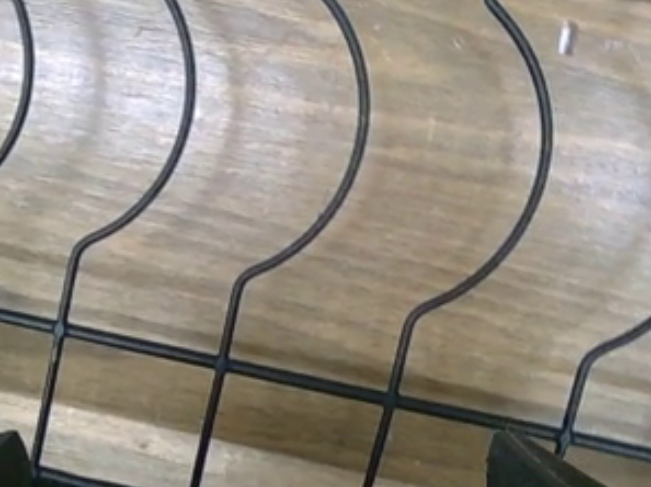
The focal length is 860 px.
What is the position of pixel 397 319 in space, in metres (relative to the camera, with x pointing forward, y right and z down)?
(0.197, 0.016, 0.018)

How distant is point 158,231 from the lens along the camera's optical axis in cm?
20.1

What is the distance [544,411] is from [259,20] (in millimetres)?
108

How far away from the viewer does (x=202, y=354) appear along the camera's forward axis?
0.20m

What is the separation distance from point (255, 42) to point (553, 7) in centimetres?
6.4

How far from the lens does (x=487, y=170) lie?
0.19 metres

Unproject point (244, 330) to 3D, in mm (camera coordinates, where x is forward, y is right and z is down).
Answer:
(201, -19, 20)

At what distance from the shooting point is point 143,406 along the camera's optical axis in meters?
0.20

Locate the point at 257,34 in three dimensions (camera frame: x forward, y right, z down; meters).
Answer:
(0.195, -0.015, -0.045)

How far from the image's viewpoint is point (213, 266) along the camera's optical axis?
20.0cm

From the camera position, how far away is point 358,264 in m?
0.20

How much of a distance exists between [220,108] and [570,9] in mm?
78

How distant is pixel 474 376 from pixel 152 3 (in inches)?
4.35

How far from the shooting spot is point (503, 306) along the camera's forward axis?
194 mm

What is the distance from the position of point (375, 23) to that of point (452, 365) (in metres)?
0.08

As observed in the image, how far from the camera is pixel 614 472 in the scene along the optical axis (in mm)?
195

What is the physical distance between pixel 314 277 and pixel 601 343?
66mm

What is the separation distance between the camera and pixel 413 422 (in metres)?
0.20
